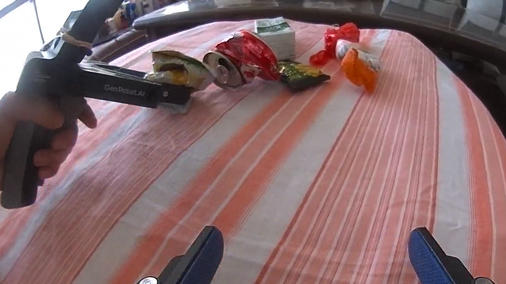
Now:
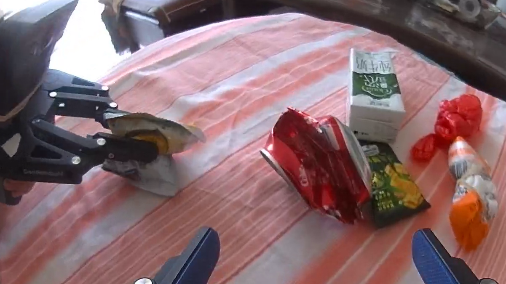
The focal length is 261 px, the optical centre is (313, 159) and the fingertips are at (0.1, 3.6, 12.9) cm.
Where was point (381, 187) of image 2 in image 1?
[289, 70]
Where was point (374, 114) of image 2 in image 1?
[274, 38]
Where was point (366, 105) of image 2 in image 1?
[267, 35]
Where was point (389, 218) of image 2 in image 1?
[299, 83]
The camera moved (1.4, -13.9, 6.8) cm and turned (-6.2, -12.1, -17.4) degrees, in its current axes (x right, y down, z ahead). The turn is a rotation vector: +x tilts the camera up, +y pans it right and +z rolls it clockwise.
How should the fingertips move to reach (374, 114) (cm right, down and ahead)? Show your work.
Match in image 1: (274, 38)
Lens distortion: too large to triangulate
Depth by eye ≈ 20.3 cm
Right of the camera ≈ 4.9 cm
Down from the camera ≈ -3.6 cm
From the fingertips = (right, down, depth) - fingertips = (4.9, -3.6, 20.3) - (0.1, 3.6, 12.9) = (4.8, -7.2, 7.4) cm
Between the fingers? no
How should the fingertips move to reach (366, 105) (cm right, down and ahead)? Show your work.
Match in image 1: (267, 35)
Lens distortion: too large to triangulate
Depth by eye ≈ 20.0 cm
Right of the camera ≈ 4.2 cm
Down from the camera ≈ -4.2 cm
From the fingertips = (right, down, depth) - fingertips = (4.2, -4.2, 20.0) - (0.1, 3.6, 12.9) = (4.1, -7.8, 7.1) cm
Between the fingers? no
